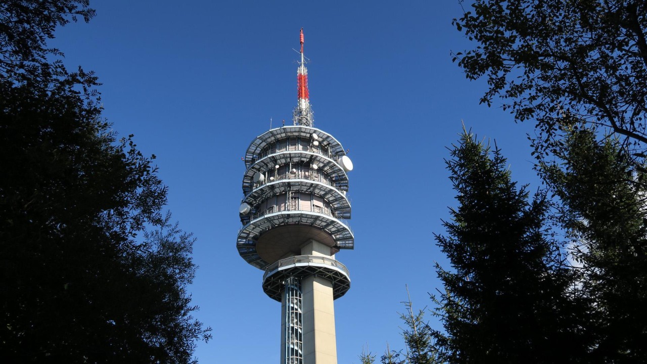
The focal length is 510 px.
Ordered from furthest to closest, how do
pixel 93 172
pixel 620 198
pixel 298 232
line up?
1. pixel 298 232
2. pixel 93 172
3. pixel 620 198

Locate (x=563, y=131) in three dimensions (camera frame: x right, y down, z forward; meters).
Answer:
(10.75, -2.28, 22.64)

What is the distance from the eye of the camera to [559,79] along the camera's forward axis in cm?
1386

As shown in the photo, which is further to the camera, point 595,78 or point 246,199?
point 246,199

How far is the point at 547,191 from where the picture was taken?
16.6 meters

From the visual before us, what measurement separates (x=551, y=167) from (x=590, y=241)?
514cm

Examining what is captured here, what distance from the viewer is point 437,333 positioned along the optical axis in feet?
54.5

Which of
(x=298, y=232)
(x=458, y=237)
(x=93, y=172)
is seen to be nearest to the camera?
(x=93, y=172)

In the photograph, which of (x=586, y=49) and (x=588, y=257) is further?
(x=588, y=257)

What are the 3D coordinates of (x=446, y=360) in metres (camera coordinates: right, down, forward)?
(3.98, 5.77, 16.31)

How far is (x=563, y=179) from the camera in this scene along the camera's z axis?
63.3 feet

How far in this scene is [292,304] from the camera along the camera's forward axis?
48.7m

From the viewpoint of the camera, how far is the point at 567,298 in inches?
583

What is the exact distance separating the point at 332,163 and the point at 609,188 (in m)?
38.3

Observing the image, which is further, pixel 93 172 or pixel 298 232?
pixel 298 232

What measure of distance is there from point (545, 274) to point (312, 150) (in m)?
39.5

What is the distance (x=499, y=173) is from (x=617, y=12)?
7.53 meters

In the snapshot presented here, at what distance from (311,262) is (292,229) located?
3.77 m

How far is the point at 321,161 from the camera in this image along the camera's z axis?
174ft

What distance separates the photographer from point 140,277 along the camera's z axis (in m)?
16.0

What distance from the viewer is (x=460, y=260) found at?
53.9 ft

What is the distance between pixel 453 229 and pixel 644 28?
8023 mm

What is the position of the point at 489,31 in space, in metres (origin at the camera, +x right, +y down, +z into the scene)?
(4.53, -4.12, 13.83)
